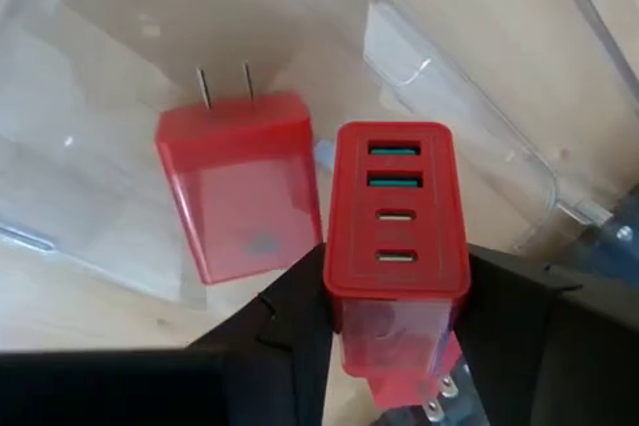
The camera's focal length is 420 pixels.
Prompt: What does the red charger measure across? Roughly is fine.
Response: Measured across, the red charger comes to 0.03 m.

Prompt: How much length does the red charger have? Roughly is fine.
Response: End to end, the red charger spans about 0.06 m.

